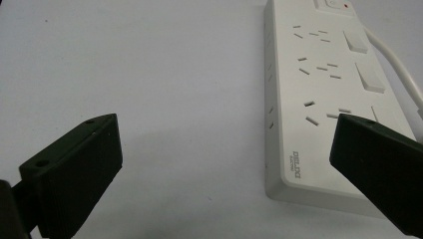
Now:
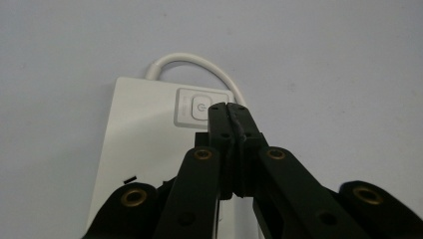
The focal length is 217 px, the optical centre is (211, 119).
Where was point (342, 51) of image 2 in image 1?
out of view
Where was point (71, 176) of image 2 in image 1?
[242, 37]
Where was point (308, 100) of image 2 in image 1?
[402, 21]
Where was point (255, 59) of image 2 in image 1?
out of view
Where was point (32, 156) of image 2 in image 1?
[217, 25]
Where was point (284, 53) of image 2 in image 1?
out of view
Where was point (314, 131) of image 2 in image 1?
[413, 38]
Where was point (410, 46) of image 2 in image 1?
out of view
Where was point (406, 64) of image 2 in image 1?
out of view
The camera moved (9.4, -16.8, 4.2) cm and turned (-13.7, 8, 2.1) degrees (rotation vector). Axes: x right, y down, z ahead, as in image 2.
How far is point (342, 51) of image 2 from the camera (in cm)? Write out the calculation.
Same point in image 1: out of view, so can't triangulate
Depth by eye ≈ 24.1 cm
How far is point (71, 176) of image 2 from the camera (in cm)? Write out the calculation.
Same point in image 1: (242, 37)
Lens distortion: small
Without the rotation = (242, 37) rotated by (13.7, -8, -2.1) degrees = (209, -29)
Disparity in y = -29 - 176 = -205 px
Pixels from centre = -29 - 119 = -148 px
Depth = (focal length * move down - pixels from centre * move ahead) / disparity = (217 * (-16.8) - (-148) * 4.2) / (-205) = (-3645.6 - (-621.6)) / (-205) = -3024 / (-205) = 14.8 cm
